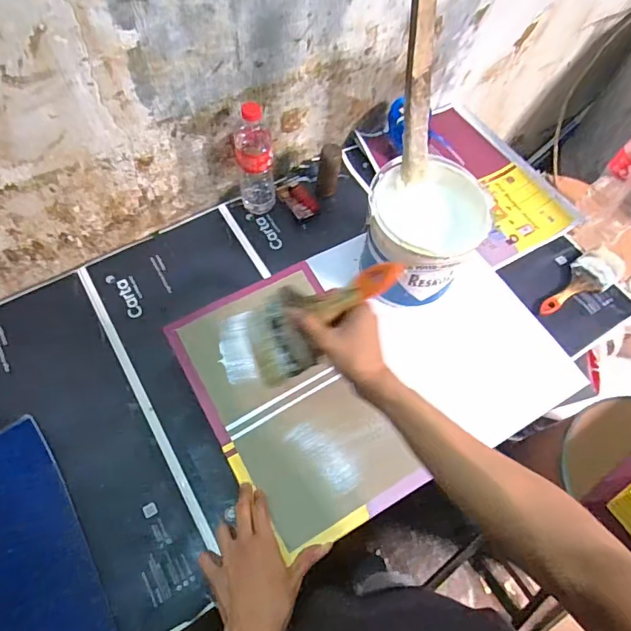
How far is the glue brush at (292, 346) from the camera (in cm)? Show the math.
Edge pixels: (386, 262), (267, 385)
Physical span across the view ~ 18.6 cm
Span in pixels = sqrt((386 - 267)**2 + (385 - 262)**2) = 171 px
Focal length ~ 460 px
Distance from the camera = focal length * physical span / span in pixels = 460 * 18.6 / 171 = 50.0 cm
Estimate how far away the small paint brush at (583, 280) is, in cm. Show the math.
Edge pixels: (540, 305), (626, 268)
Physical span across the view ~ 17.3 cm
Span in pixels = sqrt((626 - 540)**2 + (305 - 268)**2) = 94 px
Distance from the camera = focal length * physical span / span in pixels = 460 * 17.3 / 94 = 84.7 cm
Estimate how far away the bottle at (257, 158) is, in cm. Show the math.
Edge pixels: (249, 101), (258, 215)
Physical span across the view ~ 20.5 cm
Span in pixels = sqrt((258 - 249)**2 + (215 - 101)**2) = 114 px
Distance from the camera = focal length * physical span / span in pixels = 460 * 20.5 / 114 = 82.7 cm
